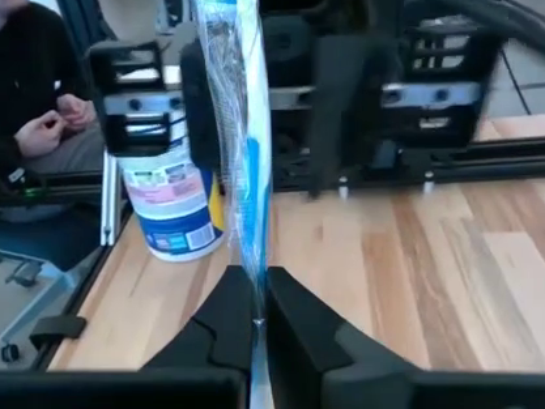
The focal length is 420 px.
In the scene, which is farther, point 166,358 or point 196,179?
point 196,179

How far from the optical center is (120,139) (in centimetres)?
21.4

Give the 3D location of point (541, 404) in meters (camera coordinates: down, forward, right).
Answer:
(0.017, 0.038, 0.022)

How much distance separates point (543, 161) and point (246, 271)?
60.6cm

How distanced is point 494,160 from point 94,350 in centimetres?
55.4

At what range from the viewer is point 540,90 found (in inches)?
108.97

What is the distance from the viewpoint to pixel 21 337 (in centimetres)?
147.3

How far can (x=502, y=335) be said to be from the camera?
399 mm

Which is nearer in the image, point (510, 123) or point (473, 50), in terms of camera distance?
point (473, 50)

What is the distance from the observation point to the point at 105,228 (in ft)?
1.859

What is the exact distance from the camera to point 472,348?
1.282 ft

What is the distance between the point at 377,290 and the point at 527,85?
288.2 centimetres

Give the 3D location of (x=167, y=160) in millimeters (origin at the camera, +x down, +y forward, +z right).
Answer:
(-47, 435, -110)

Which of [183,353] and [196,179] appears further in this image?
[196,179]

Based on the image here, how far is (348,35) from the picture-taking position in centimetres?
17.7

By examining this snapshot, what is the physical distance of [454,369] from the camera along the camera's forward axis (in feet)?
1.231

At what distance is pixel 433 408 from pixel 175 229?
1.529 feet
